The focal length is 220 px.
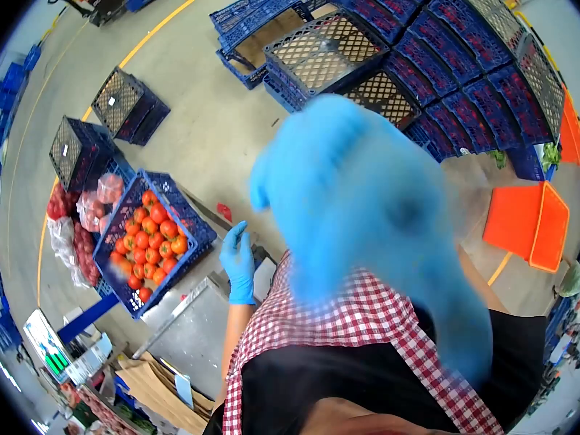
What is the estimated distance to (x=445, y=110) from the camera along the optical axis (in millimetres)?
814

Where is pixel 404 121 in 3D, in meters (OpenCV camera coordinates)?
(0.582, -0.495, 0.958)

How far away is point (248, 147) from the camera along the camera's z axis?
1.374 metres

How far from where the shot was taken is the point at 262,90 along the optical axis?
4.076ft

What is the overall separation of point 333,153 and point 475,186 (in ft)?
3.787

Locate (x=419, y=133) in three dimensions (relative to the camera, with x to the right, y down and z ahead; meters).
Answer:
(0.777, -0.509, 1.112)

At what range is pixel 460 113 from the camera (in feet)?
2.398

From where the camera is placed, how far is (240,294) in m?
0.398

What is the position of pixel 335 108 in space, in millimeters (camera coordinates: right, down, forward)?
(218, -540, 993)

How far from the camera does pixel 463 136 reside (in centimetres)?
84.0

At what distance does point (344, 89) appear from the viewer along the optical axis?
93.7 cm

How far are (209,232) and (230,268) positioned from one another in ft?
1.278

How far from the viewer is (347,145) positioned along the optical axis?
3.411 feet

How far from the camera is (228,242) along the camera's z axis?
43.4 centimetres

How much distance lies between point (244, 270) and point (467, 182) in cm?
162.3
